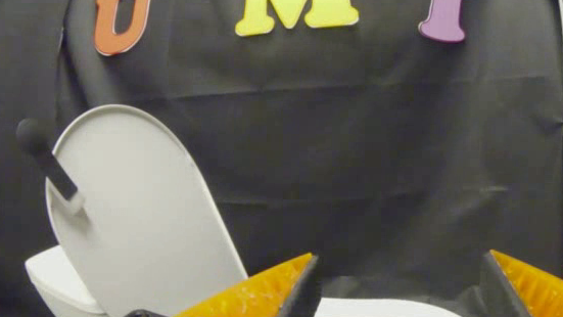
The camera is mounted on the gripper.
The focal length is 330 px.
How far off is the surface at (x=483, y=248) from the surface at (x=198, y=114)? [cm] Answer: Looks like 107.1 cm.
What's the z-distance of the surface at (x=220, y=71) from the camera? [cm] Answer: Its depth is about 102.9 cm.
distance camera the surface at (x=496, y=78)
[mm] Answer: That's 796 mm.
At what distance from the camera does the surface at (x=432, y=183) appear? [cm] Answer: Looks like 93.7 cm.
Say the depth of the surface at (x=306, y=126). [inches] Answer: It's roughly 39.2 in from the lens.
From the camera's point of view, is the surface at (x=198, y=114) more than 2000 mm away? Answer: No
